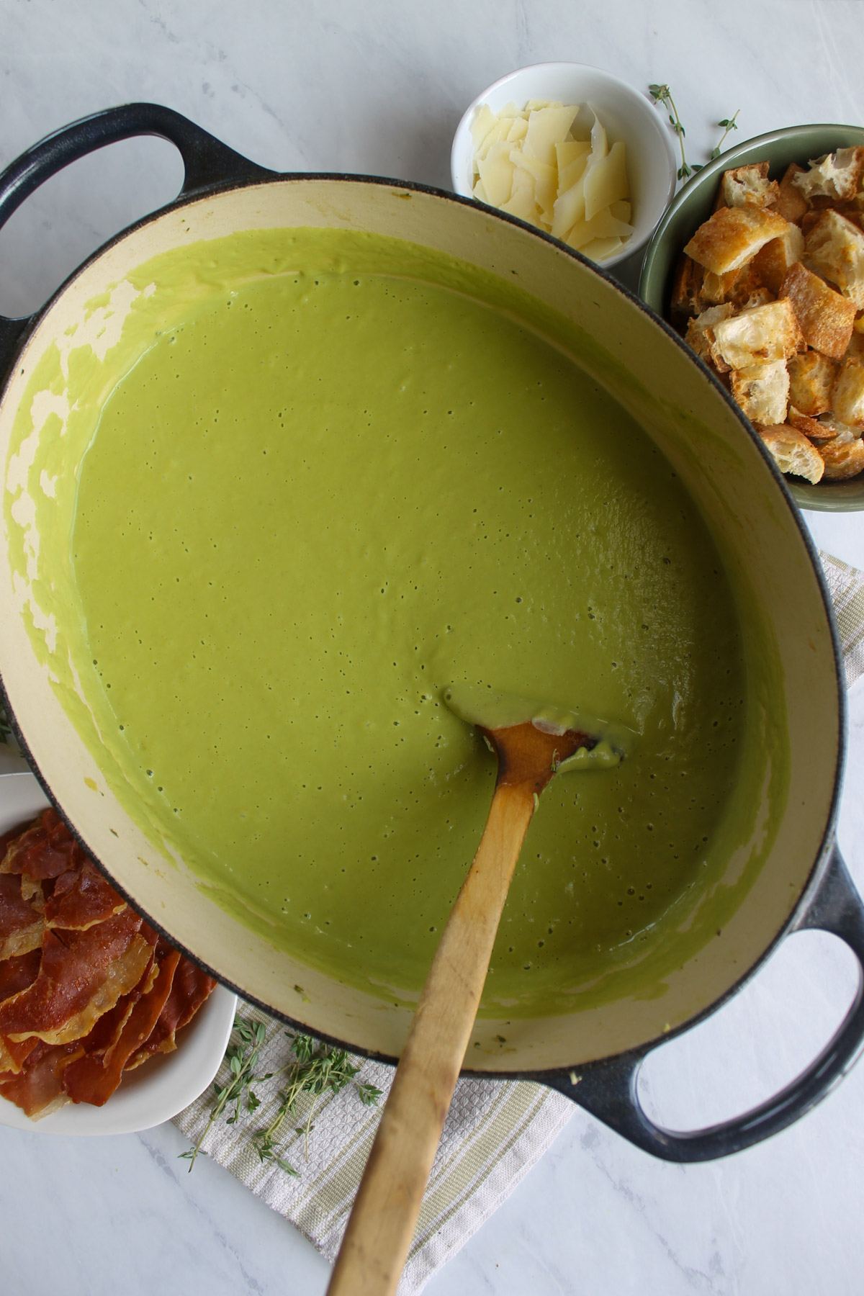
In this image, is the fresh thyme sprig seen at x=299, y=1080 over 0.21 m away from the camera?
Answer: yes
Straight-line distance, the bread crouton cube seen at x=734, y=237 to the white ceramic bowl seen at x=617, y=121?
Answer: Around 0.082 m.
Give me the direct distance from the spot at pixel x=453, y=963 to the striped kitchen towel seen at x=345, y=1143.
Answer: Roughly 0.139 m in a straight line.
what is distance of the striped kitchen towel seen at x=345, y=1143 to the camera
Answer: Looks like 0.475 m.
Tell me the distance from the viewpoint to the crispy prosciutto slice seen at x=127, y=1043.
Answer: 0.445 m.
